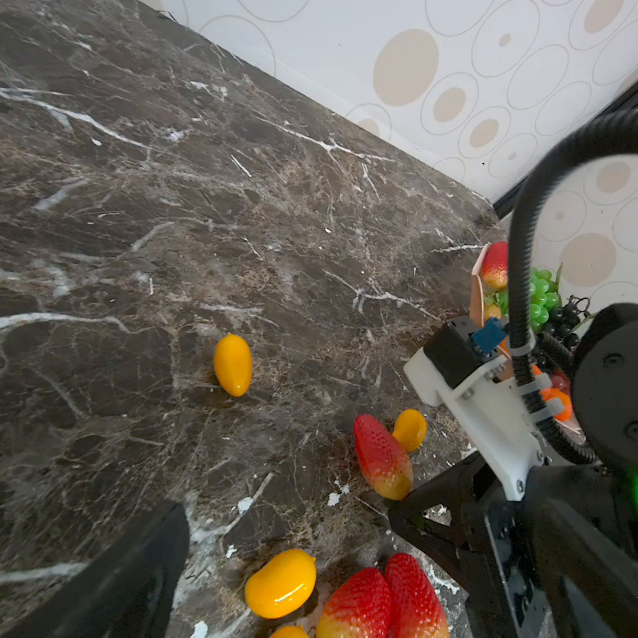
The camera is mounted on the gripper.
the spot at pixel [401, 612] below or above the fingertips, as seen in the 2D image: Below
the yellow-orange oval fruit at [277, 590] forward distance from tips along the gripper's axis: 4.7 cm
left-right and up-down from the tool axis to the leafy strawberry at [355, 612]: 0.1 cm left and 13.6 cm down
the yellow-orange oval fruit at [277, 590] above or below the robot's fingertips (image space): Below
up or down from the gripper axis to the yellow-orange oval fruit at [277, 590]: Down
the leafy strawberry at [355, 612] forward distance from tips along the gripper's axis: 4.6 cm
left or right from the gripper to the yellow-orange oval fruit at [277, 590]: Left
